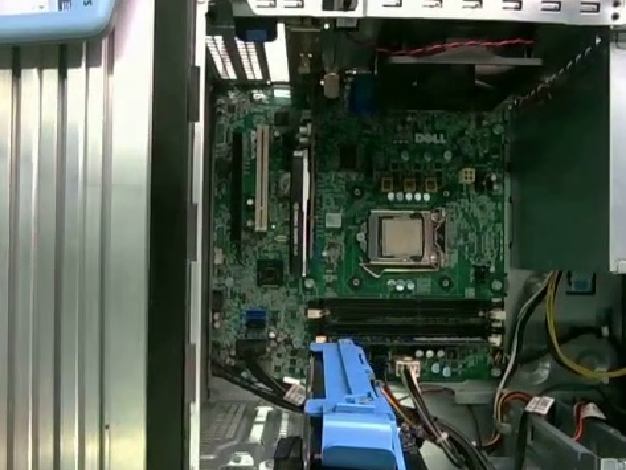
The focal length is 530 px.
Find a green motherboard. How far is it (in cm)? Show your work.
Location: (397, 220)
Endpoints: (214, 233), (505, 236)
Size in the image = sqrt((505 - 214)^2 + (236 - 233)^2) = 291 px
Physical size ≈ 24.3 cm
Distance = focal length * physical size / size in the image = 530 * 24.3 / 291 = 44.3 cm
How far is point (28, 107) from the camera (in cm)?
44.9
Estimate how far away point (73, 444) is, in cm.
44.7
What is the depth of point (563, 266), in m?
0.355
